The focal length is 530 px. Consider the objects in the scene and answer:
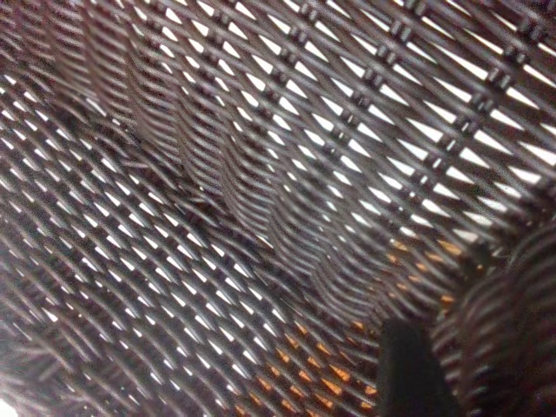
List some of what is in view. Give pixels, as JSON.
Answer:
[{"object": "dark weave", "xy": [261, 174]}]

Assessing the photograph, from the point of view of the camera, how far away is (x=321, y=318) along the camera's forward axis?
18.5 cm
